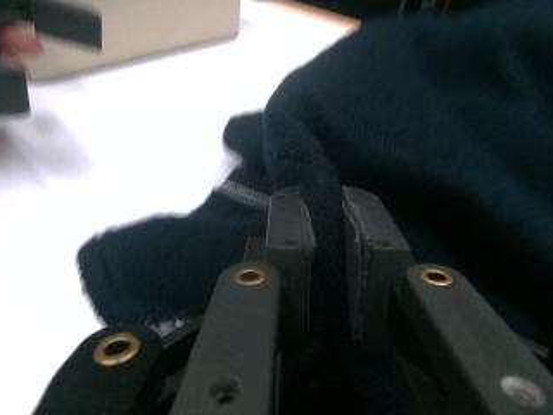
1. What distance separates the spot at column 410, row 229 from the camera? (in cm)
12.6 cm or so.
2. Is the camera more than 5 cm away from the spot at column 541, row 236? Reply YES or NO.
YES
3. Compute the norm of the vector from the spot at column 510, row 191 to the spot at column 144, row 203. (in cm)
~18.5 cm
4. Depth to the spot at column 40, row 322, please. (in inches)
It's 6.4 in away.
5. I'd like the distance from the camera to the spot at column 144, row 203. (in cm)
It's about 22.2 cm away.
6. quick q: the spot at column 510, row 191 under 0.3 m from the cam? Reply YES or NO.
YES
